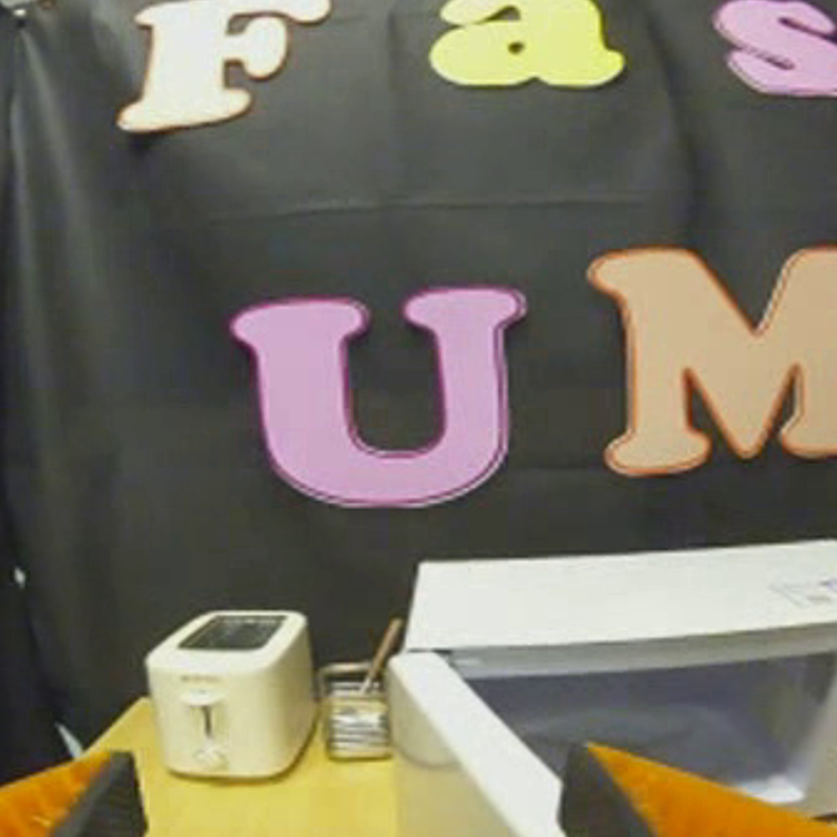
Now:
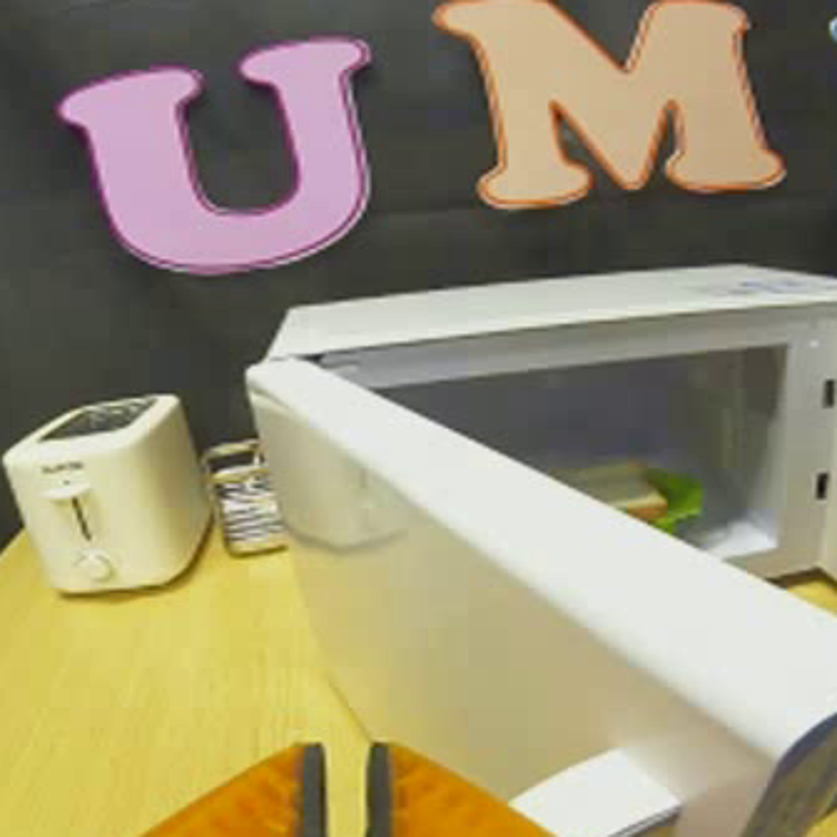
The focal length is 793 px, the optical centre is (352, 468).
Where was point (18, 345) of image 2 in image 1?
[164, 542]
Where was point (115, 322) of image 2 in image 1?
[258, 537]
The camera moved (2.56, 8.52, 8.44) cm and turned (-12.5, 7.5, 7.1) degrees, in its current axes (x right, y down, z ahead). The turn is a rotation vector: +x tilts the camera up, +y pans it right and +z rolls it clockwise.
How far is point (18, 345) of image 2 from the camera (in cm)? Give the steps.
Same point in image 1: (164, 542)
Lens distortion: too large to triangulate
Depth ≈ 82.3 cm
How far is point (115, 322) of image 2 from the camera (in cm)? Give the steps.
Same point in image 1: (258, 537)
Lens distortion: too large to triangulate
Depth ≈ 82.2 cm
